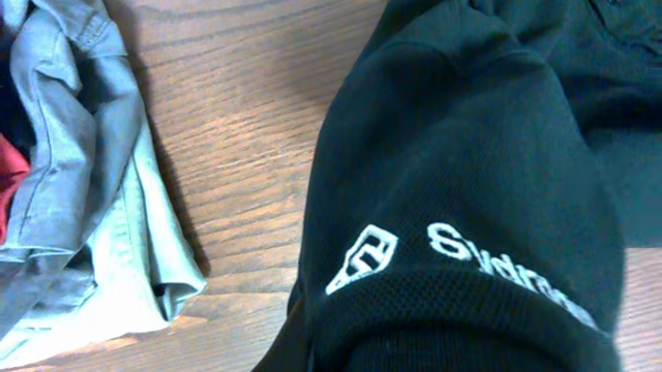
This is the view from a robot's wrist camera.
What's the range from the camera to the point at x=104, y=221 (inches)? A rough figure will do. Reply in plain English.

The camera is 9 inches from the point at x=104, y=221.

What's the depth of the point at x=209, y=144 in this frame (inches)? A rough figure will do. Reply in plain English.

The depth is 10 inches.

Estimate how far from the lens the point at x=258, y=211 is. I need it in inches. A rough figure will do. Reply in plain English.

The point at x=258, y=211 sits about 10 inches away.

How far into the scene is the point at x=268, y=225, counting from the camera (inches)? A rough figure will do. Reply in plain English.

10 inches, roughly.

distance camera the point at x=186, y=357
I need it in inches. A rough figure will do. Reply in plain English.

Roughly 10 inches.

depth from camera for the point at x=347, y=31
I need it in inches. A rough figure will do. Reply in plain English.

Maybe 9 inches.

